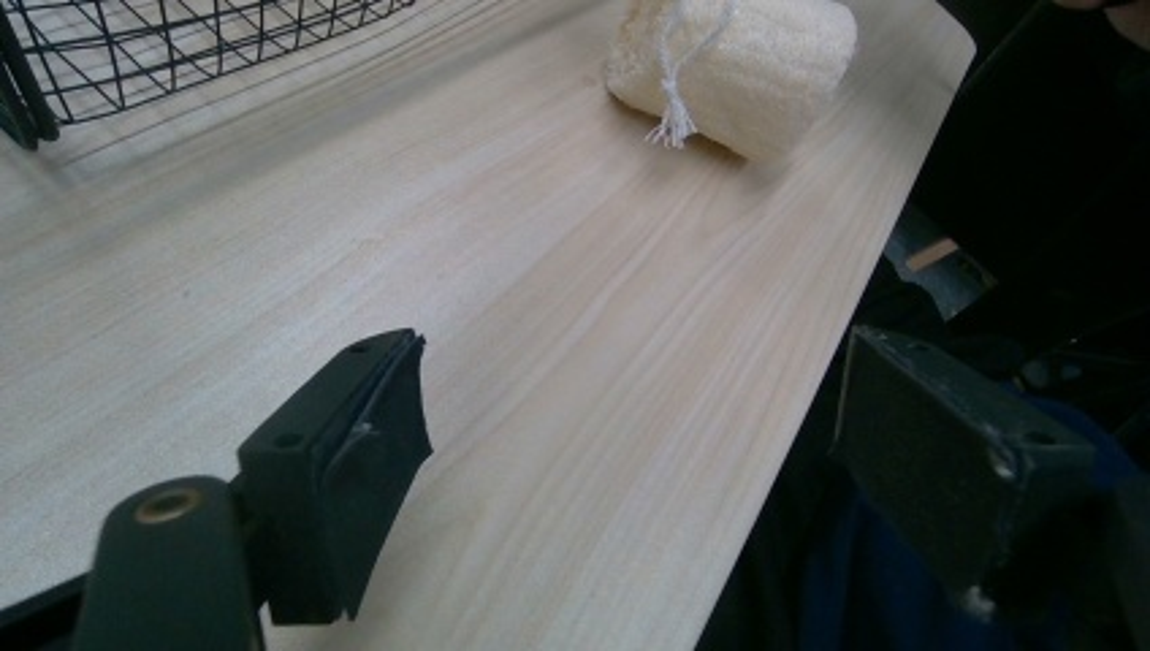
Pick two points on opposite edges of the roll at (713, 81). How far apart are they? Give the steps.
Real size ≈ 9.0 cm
Edge pixels: (606, 81), (839, 81)
Apparent size = 839 − 606 = 233 px
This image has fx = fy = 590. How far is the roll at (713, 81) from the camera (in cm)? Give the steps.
Depth = focal length × real size ÷ apparent size = 590 × 9.0 ÷ 233 = 22.8 cm
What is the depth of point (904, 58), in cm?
40.1
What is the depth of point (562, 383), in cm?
18.0
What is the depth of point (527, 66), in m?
0.24
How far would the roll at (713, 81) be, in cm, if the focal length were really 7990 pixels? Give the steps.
Depth = focal length × real size ÷ apparent size = 7990 × 9.0 ÷ 233 = 308.6 cm
